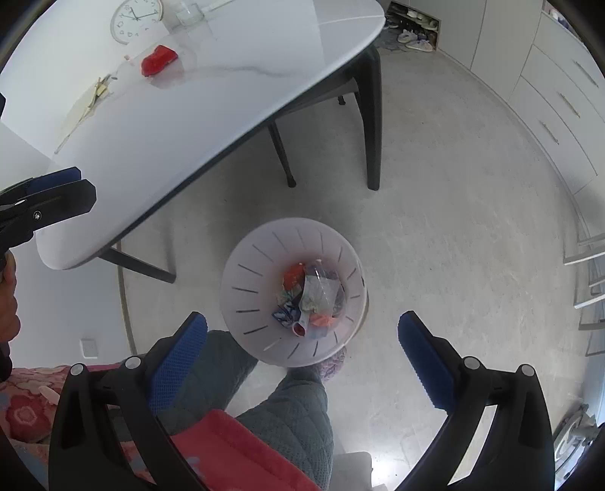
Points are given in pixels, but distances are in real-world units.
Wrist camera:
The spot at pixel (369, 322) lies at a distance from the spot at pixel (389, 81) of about 142.3 cm.
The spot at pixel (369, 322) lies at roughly 82.4 cm from the camera.
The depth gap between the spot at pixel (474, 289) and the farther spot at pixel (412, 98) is 30.1 cm.
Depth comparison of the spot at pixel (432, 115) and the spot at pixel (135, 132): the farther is the spot at pixel (432, 115).
